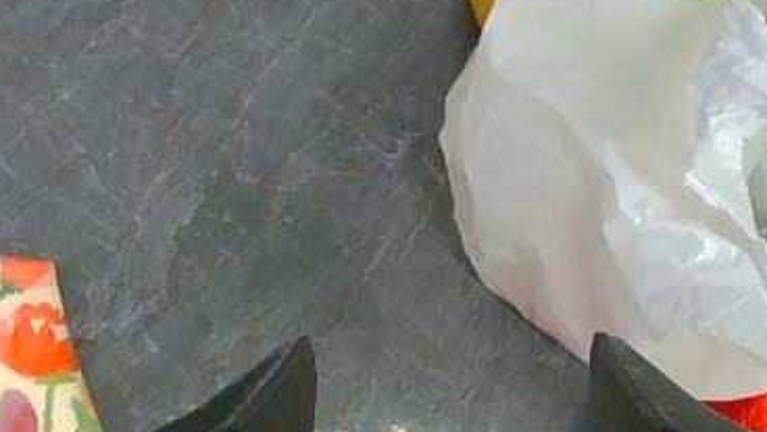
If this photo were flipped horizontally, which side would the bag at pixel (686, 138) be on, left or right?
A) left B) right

A

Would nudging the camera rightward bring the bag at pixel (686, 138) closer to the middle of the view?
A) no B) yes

B

